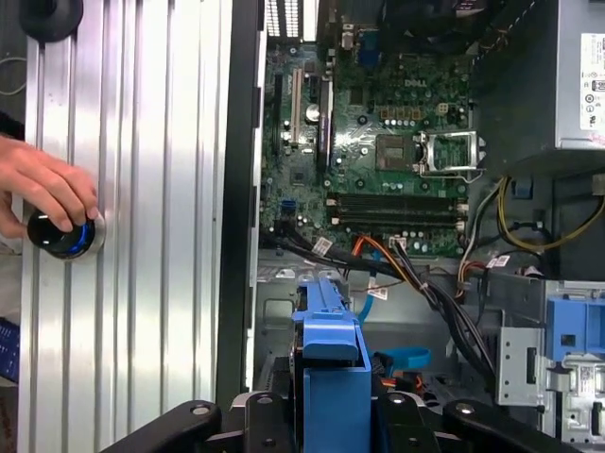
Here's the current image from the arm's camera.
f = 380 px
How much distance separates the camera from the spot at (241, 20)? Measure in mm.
Approx. 280 millimeters
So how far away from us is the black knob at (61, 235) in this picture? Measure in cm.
Approx. 40.6 centimeters
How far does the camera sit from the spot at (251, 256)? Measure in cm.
Approx. 28.2 centimeters
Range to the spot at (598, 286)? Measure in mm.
Approx. 282 millimeters
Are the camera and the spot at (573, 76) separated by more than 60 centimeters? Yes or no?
No
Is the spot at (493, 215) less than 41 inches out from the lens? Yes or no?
Yes
